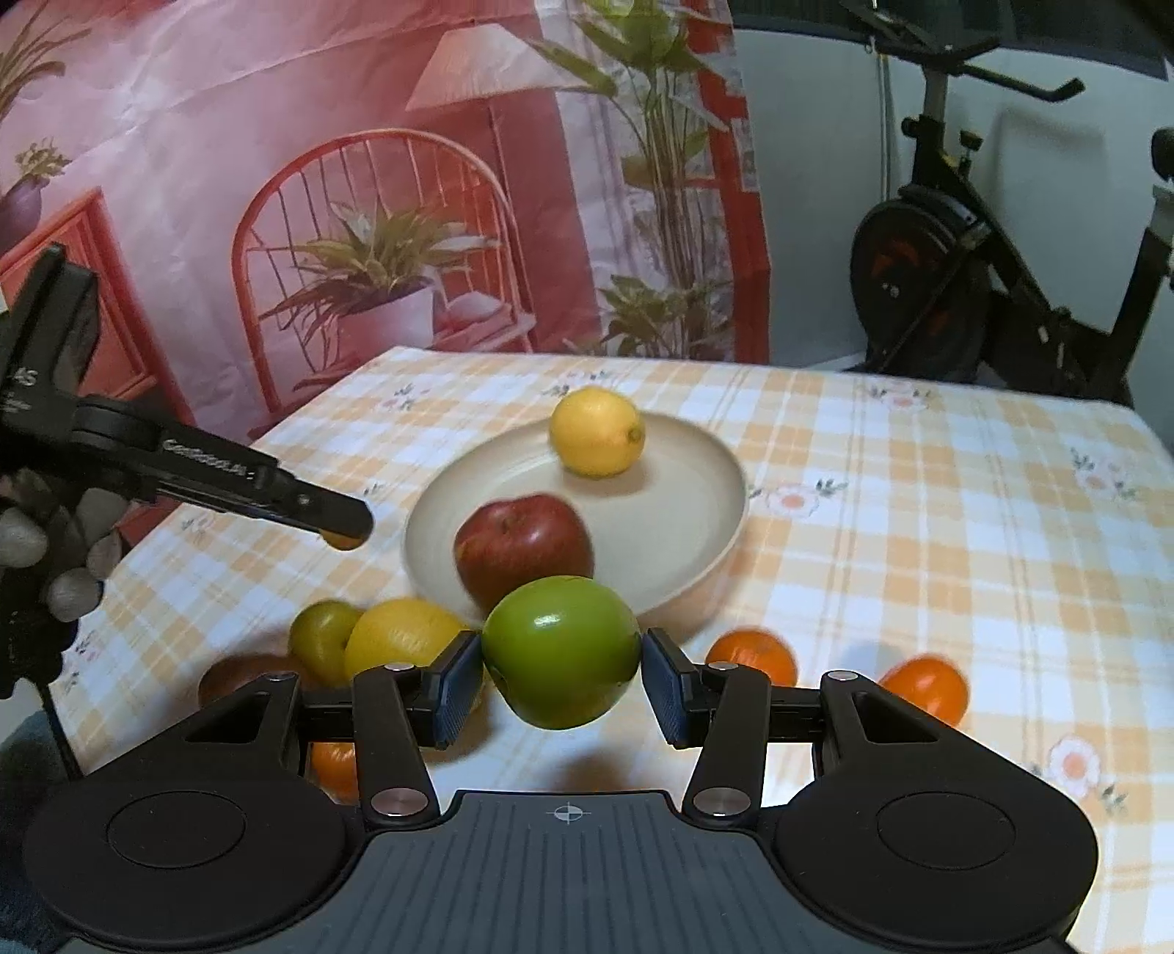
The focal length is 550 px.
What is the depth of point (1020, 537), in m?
0.230
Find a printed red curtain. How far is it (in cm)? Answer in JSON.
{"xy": [294, 184], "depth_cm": 56.0}
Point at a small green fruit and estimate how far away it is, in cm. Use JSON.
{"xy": [323, 637], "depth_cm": 23.3}
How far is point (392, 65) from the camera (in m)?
0.524
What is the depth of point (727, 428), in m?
0.380
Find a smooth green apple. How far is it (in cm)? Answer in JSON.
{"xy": [562, 650], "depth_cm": 12.8}
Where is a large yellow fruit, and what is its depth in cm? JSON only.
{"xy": [404, 635], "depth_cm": 21.1}
